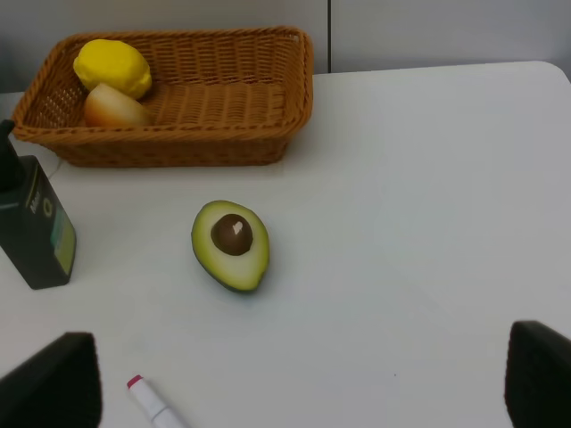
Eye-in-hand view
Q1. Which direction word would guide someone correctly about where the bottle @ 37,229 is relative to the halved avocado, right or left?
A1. left

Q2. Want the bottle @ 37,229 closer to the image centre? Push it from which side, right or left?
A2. left

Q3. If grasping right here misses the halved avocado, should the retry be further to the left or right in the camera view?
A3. left

